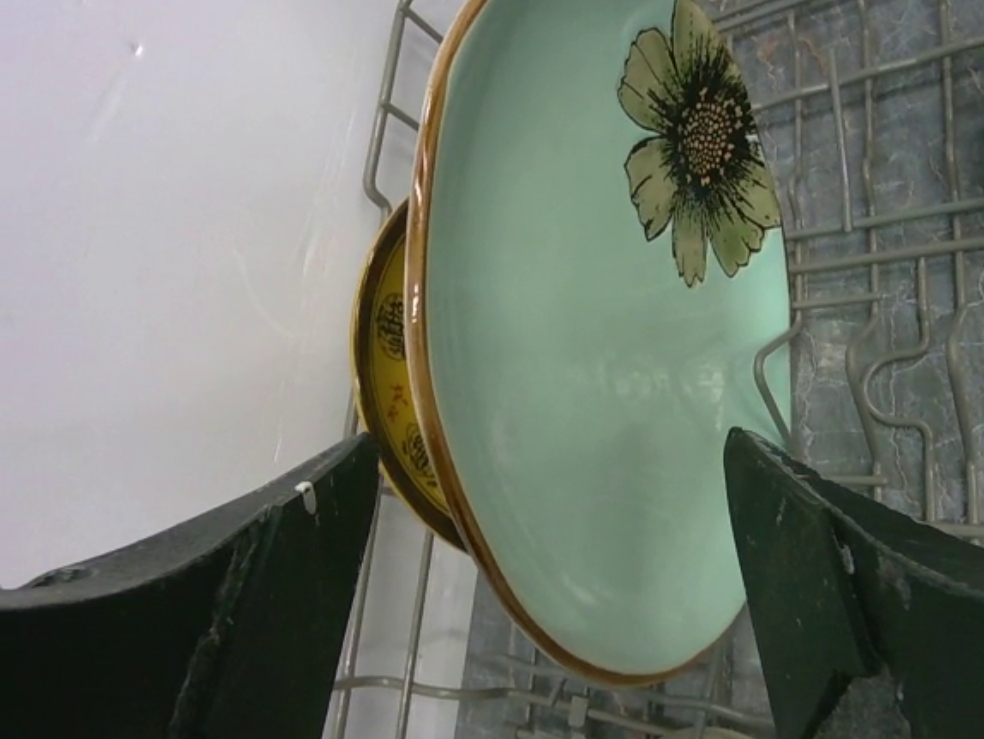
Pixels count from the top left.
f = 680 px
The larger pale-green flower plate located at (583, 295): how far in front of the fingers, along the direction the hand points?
Looks like 4.7 cm.
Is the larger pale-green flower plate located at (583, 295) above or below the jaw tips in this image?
In the image, the larger pale-green flower plate located at (583, 295) is above the jaw tips.
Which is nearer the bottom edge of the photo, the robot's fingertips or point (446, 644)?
Point (446, 644) is nearer the bottom of the photo than the robot's fingertips.
